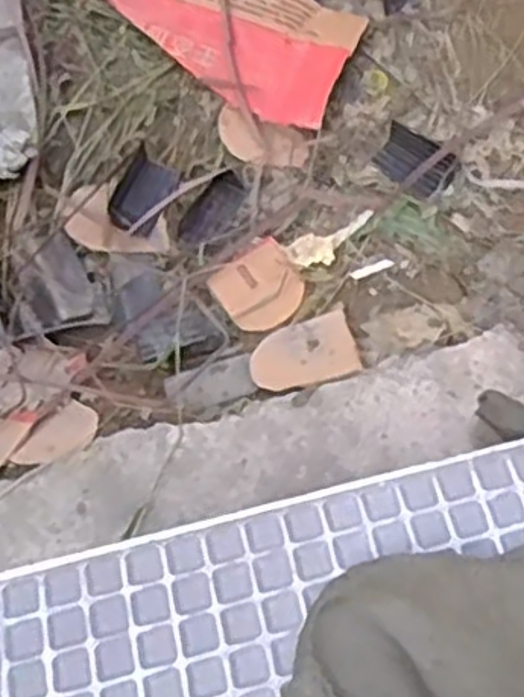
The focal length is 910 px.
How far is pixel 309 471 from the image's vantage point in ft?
2.473

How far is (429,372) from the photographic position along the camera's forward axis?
0.788 meters

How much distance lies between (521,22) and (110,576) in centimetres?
75.7

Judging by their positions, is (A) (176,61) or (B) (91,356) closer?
(B) (91,356)

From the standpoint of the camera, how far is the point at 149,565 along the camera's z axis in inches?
22.89

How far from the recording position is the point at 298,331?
0.864 metres

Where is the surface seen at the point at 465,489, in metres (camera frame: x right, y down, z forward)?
(0.133, 0.092, 0.579)

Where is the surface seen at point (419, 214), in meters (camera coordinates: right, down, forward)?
(0.163, -0.136, 0.923)

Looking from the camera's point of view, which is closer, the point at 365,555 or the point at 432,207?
the point at 365,555

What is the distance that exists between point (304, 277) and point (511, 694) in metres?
0.485

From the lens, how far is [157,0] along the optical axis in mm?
1028

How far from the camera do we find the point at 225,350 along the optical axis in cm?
87.1

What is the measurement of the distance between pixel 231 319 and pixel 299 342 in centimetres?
8.3

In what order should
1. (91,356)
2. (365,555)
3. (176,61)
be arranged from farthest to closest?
(176,61), (91,356), (365,555)

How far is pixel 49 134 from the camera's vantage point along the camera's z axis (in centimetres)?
96.2

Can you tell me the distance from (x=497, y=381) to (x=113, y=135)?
0.479 meters

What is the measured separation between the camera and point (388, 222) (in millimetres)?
923

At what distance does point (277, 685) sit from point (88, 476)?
0.298 meters

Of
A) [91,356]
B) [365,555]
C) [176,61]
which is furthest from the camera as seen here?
[176,61]

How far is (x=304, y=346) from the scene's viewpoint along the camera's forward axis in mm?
853

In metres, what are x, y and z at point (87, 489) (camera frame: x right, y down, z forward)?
(-0.140, 0.116, 0.765)

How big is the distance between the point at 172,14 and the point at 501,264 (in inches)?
17.83
